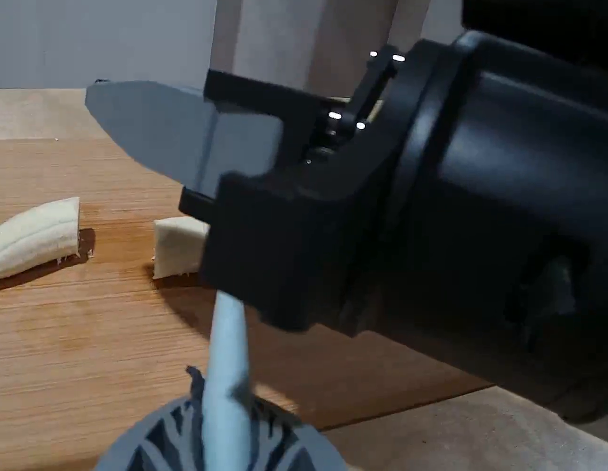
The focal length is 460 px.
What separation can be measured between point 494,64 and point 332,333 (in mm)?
135

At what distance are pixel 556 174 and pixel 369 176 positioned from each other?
0.04m

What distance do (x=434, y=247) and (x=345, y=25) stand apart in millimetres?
1887

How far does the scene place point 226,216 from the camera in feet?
0.22

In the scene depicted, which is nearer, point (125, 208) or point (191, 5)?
point (125, 208)

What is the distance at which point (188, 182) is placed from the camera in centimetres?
12.4

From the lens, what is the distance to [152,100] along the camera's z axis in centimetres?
12.8

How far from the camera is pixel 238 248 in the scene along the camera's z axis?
68 millimetres

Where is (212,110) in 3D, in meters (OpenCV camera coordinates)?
(-0.023, -0.033, 0.118)

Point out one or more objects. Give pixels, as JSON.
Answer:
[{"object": "thin pale blade", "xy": [226, 366]}]

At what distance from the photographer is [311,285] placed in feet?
0.22

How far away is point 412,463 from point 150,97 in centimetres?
16.7

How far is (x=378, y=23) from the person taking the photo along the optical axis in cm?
186.2

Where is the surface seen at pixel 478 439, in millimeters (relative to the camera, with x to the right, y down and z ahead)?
(79, 89, 201)

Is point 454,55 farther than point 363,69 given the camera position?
No

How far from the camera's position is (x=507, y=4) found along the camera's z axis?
107 millimetres

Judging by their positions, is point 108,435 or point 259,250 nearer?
point 259,250

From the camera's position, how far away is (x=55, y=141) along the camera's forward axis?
308mm
